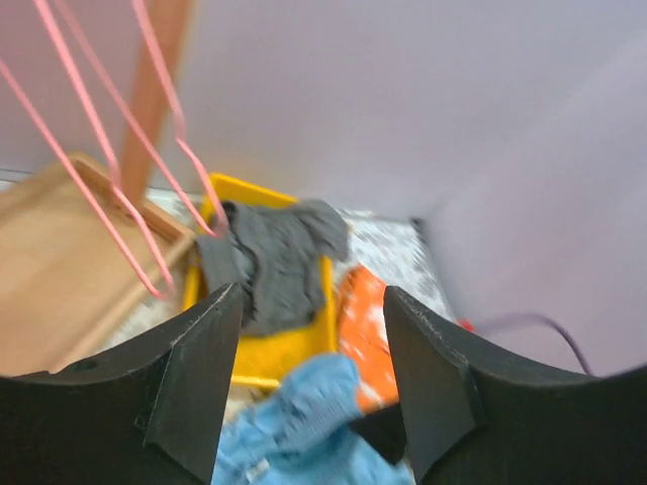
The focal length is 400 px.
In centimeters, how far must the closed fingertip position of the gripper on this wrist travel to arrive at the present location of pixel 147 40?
39.3

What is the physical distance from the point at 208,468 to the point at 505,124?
88.6cm

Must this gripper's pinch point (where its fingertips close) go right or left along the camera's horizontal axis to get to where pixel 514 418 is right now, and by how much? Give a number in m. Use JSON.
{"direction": "right", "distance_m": 0.028}

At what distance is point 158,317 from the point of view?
1.962ft

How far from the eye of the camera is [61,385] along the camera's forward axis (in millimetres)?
45

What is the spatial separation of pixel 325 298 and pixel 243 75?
0.384 meters

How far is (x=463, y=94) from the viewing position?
0.721 m

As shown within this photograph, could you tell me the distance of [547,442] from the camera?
50mm

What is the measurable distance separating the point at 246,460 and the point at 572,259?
0.670 m

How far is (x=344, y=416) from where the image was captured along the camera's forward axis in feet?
1.688

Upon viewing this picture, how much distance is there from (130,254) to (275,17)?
40.8cm

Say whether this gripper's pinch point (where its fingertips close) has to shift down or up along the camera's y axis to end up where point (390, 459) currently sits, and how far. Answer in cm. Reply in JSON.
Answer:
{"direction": "down", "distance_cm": 20.8}

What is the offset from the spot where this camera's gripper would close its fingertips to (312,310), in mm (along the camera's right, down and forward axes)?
(-3, 95, 546)

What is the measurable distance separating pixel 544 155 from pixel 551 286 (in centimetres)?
26.8

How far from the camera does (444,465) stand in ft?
0.263

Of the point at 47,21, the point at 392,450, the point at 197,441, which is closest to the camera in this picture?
the point at 197,441

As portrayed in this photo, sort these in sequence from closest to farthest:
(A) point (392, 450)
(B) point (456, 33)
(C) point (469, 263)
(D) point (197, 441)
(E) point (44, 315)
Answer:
(D) point (197, 441) < (A) point (392, 450) < (E) point (44, 315) < (B) point (456, 33) < (C) point (469, 263)

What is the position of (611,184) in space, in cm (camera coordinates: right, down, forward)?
(52.8, -11.0, 69.9)

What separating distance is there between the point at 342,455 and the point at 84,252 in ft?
1.575

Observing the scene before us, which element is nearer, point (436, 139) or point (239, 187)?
point (239, 187)

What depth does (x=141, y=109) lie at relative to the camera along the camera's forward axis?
479 millimetres

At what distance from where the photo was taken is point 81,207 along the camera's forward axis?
0.627 meters

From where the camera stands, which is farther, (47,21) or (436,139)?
(436,139)

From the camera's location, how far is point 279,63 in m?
0.585

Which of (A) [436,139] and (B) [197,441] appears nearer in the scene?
(B) [197,441]

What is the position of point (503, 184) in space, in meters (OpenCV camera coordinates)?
(0.419, -0.137, 0.876)

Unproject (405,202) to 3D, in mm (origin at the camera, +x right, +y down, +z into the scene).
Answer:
(224, -108, 985)
